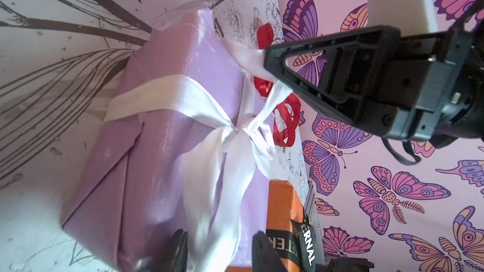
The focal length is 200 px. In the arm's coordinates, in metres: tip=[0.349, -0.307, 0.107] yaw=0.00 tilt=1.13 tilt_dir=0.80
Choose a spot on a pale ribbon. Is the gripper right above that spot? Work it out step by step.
Pale ribbon: at (175, 93)
Going straight down, the gripper lands at: (218, 241)
Offset right in the picture ≈ -0.016 m
Offset up in the picture ≈ 0.069 m
Picture right, in the arm's axes = (cos(yaw), sin(yaw)) = (cos(0.00), sin(0.00)) = (1.000, 0.000)
Picture up, in the arm's axes = (-sin(yaw), cos(yaw)) = (0.000, 1.000)
Move = offset right × picture right + offset up × picture up = -0.016 × (1.000, 0.000) + 0.069 × (0.000, 1.000) = (-0.016, 0.069) m
New position = tip + move = (0.349, -0.307) + (-0.016, 0.069) = (0.333, -0.238) m
Distance to move = √((-0.016)² + 0.069²) = 0.071 m
Lined up (within 0.02 m)? 0.071 ≥ 0.02, so no
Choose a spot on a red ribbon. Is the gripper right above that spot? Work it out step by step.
Red ribbon: at (266, 34)
Going straight down, the gripper lands at: (218, 241)
Offset right in the picture ≈ 0.259 m
Offset up in the picture ≈ 0.290 m
Picture right, in the arm's axes = (cos(yaw), sin(yaw)) = (cos(0.00), sin(0.00)) = (1.000, 0.000)
Picture up, in the arm's axes = (-sin(yaw), cos(yaw)) = (0.000, 1.000)
Move = offset right × picture right + offset up × picture up = 0.259 × (1.000, 0.000) + 0.290 × (0.000, 1.000) = (0.259, 0.290) m
New position = tip + move = (0.349, -0.307) + (0.259, 0.290) = (0.608, -0.017) m
Distance to move = √(0.259² + 0.290²) = 0.389 m
Lined up (within 0.02 m)? 0.389 ≥ 0.02, so no
